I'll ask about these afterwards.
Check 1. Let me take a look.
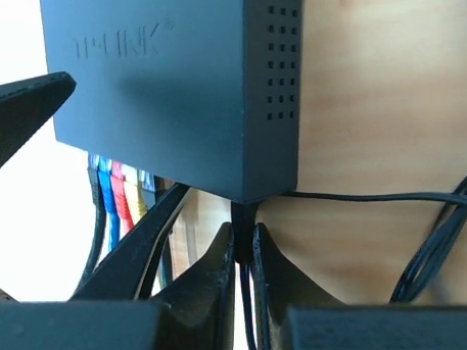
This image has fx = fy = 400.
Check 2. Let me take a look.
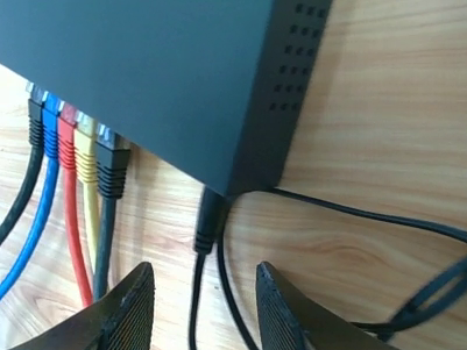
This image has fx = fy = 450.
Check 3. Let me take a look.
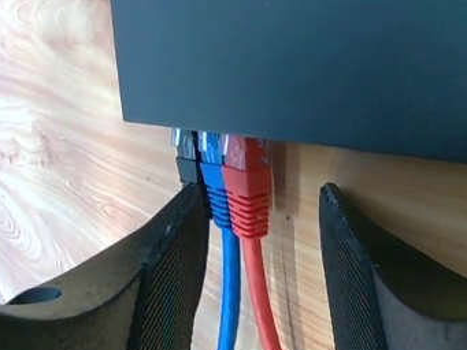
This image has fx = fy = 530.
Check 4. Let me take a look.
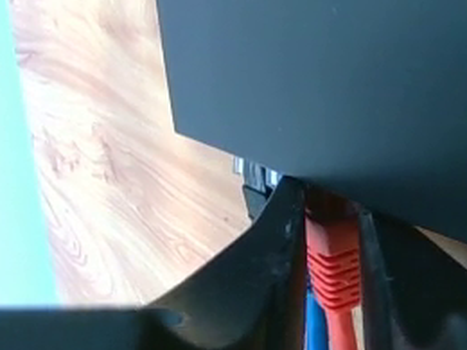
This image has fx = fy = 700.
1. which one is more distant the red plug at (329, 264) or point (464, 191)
the red plug at (329, 264)
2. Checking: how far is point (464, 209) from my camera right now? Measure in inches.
3.5 inches
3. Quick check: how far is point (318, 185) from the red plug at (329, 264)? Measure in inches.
0.8 inches
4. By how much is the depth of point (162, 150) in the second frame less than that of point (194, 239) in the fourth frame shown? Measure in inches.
5.6 inches
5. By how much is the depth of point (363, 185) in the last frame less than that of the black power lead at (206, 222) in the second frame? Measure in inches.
1.3 inches
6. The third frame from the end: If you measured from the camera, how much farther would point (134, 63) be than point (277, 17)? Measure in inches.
1.3 inches
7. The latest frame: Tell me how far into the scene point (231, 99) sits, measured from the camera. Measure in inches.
6.1 inches
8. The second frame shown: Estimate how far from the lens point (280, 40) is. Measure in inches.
4.5 inches
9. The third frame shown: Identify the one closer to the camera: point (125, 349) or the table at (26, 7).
point (125, 349)
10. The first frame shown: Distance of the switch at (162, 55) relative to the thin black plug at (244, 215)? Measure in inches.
2.4 inches
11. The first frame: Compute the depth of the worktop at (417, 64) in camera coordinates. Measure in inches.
3.8 inches
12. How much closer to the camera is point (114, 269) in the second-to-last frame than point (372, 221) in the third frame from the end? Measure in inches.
1.3 inches
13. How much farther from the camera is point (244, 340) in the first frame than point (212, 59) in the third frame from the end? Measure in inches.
1.8 inches
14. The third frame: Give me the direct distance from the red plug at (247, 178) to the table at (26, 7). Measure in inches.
10.8 inches
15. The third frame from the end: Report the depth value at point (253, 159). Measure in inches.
4.9 inches
